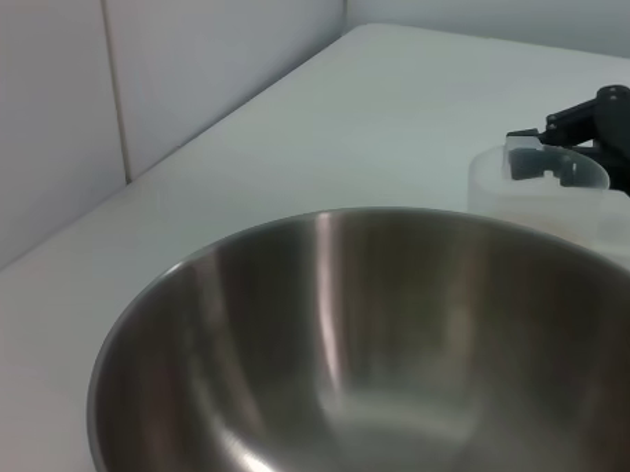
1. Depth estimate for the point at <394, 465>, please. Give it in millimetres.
roughly 363 millimetres
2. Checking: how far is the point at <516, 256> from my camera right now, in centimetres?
roughly 36.6 centimetres
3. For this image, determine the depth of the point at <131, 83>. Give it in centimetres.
roughly 56.3 centimetres
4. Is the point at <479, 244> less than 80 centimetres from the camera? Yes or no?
yes
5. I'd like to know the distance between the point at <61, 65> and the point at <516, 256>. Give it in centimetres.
roughly 29.2 centimetres
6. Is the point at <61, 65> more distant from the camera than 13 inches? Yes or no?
yes
